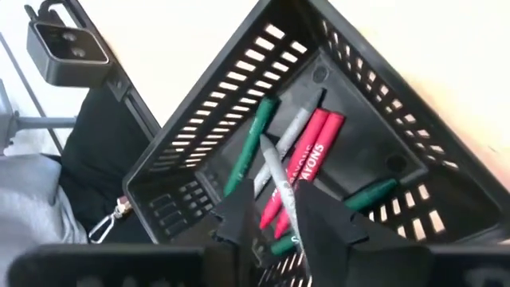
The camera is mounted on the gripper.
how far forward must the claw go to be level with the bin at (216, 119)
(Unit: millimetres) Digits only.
52
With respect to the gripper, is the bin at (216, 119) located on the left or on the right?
left
